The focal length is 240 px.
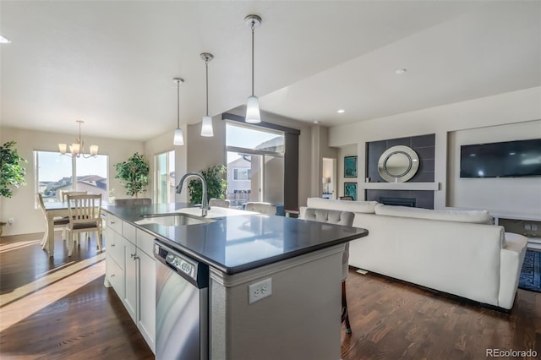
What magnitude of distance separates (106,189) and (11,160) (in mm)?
2174

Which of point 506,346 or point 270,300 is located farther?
point 506,346

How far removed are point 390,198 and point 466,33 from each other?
14.1 ft

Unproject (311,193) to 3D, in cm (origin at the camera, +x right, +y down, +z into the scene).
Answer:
(122, 39, 730)

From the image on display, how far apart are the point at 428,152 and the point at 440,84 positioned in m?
2.05

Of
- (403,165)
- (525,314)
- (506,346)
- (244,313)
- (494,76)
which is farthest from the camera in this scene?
(403,165)

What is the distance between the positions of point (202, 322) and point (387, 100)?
5.23 m

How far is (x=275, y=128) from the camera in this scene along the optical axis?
248 inches

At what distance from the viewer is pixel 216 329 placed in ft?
3.32

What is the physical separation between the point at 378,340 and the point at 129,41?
10.6 feet

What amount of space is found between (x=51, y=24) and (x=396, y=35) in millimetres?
2811

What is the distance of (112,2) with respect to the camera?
1.73m

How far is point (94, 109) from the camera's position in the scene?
4156mm

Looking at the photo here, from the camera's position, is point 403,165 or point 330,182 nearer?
point 403,165

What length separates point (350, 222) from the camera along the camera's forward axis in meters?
1.92

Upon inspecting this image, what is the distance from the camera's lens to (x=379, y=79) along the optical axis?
391cm

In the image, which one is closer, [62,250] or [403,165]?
[62,250]

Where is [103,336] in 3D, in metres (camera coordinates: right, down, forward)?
(-1.32, 1.24, 1.93)

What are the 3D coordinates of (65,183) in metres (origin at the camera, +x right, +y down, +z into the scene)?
(-5.28, 0.10, 6.30)

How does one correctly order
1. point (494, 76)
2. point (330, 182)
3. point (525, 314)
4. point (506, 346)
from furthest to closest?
point (330, 182)
point (494, 76)
point (525, 314)
point (506, 346)

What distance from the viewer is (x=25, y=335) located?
6.38 ft

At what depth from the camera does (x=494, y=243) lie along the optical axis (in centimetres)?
226

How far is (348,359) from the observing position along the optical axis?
5.45ft
